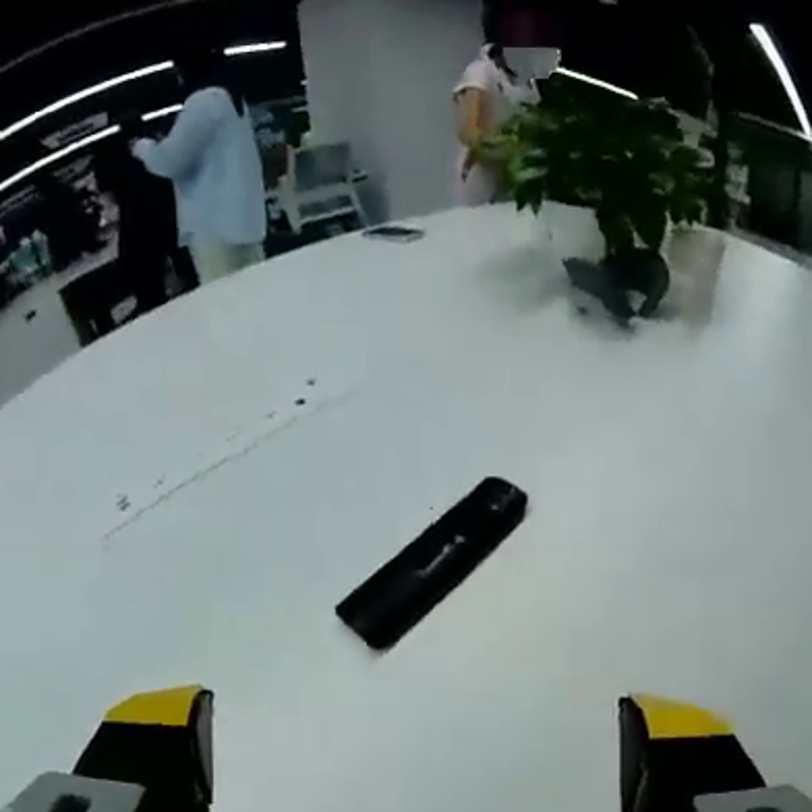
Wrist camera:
The slim black remote control: how wide? Report lengths in cm.
4.0
What's the distance between the potted green plant at column 618, row 175 and the white table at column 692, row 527? Report lengths in cm.
47.0
